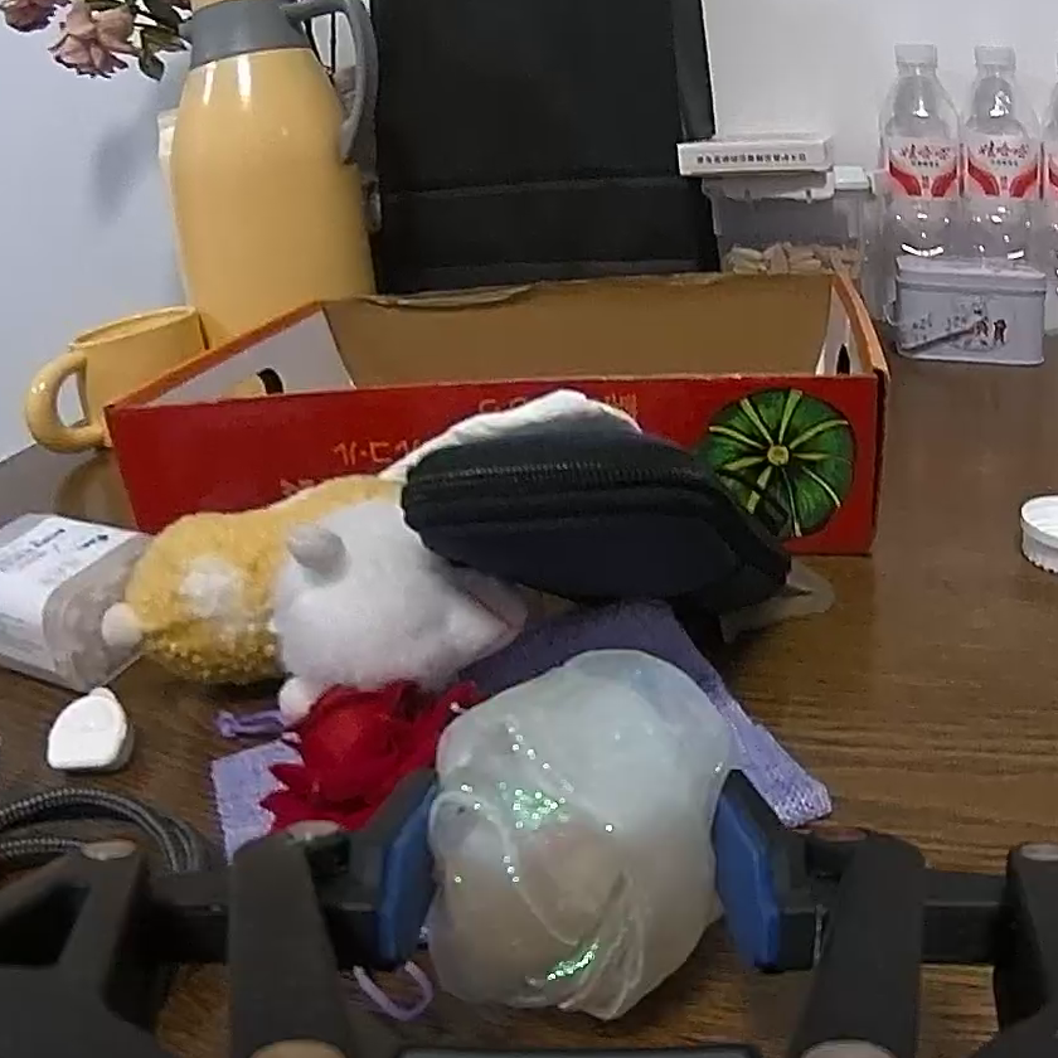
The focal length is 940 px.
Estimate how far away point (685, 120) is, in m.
0.593
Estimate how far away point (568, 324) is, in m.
0.546
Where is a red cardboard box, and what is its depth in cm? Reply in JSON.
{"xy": [802, 449], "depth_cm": 32.9}
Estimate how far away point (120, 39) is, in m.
0.590
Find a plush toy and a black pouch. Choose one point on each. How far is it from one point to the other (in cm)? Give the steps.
Plush toy: at (369, 607), depth ≈ 21.3 cm
Black pouch: at (586, 510), depth ≈ 20.0 cm
Gap across the image ≈ 5.4 cm
Depth gap = 21.3 - 20.0 = 1.3 cm
Total distance = sqrt(gap across the image^2 + depth gap^2) = sqrt(5.4^2 + 1.3^2) = 5.6 cm
